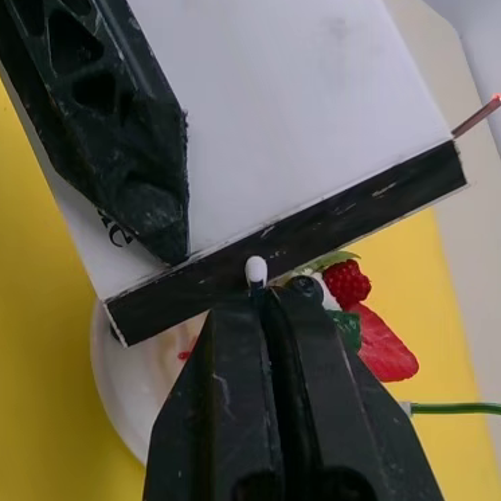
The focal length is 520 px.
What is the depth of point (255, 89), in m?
0.112
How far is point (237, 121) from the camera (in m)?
0.111
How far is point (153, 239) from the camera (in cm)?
10.5
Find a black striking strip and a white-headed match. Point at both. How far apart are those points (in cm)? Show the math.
Black striking strip: pixel (297, 246), depth ≈ 11.4 cm
White-headed match: pixel (255, 269), depth ≈ 10.8 cm
Difference across the image ≈ 1.1 cm
Depth difference = 11.4 − 10.8 = 0.6 cm
Total distance = √(difference across the image² + depth difference²) = √(1.1² + 0.6²) = 1.3 cm
